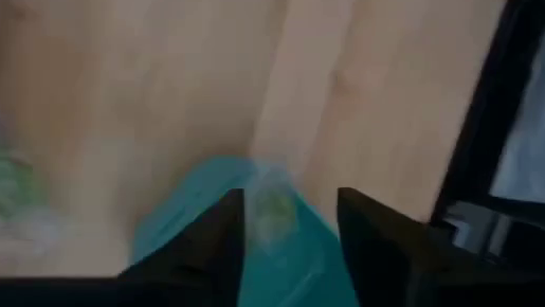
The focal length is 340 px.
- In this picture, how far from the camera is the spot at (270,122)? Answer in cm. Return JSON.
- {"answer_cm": 21.8}
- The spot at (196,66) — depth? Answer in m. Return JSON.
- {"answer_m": 0.187}
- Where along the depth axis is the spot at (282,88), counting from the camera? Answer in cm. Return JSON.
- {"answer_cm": 21.6}
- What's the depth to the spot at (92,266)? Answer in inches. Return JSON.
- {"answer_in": 7.4}
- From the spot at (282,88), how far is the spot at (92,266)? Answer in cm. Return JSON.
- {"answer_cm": 15.2}
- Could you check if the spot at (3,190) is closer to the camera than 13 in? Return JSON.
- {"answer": true}
